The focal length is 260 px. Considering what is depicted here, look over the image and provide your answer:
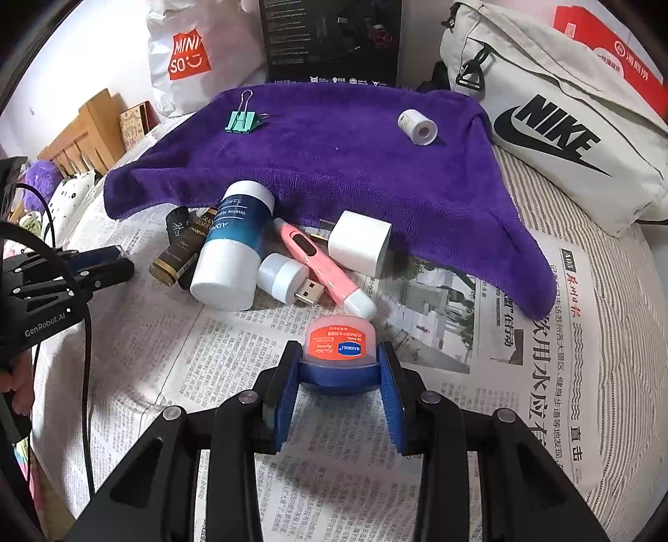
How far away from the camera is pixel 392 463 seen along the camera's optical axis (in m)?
0.095

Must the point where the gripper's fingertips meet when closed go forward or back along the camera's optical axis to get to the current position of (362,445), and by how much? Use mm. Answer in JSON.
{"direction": "back", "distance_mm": 27}

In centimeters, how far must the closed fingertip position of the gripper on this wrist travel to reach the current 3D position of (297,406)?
3.5

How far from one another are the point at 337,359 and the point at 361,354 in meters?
0.011

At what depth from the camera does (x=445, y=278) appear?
14.9cm

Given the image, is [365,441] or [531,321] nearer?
[365,441]

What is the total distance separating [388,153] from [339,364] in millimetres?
190

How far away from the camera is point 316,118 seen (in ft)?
0.829

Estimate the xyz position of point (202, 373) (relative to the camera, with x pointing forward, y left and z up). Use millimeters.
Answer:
(121, 75, -49)

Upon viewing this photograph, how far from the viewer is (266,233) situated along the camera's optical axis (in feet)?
0.478

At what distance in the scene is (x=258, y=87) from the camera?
0.263m

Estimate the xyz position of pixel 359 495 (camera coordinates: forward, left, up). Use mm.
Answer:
(86, -9, -95)

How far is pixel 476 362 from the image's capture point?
0.399 feet

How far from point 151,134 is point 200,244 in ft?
1.285

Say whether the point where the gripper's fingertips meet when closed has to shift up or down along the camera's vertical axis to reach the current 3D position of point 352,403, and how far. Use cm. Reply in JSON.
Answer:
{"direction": "down", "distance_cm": 2.1}

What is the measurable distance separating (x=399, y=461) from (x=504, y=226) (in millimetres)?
133

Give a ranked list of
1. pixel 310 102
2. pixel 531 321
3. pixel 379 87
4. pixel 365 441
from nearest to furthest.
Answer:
pixel 365 441 < pixel 531 321 < pixel 379 87 < pixel 310 102

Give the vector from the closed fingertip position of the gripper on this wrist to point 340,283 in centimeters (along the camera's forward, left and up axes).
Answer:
(0.2, 0.0, 3.7)

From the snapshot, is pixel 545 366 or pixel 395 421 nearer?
pixel 395 421

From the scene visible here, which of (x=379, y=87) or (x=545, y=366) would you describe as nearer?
(x=545, y=366)

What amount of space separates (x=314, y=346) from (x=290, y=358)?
0.047ft

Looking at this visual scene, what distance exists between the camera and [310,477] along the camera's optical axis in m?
0.093

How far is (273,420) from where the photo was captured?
67mm

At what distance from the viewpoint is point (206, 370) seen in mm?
122

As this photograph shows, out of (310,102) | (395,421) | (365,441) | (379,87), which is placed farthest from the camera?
(310,102)

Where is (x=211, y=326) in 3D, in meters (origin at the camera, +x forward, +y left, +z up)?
(0.137, 0.075, -0.025)

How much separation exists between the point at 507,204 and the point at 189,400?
8.60 inches
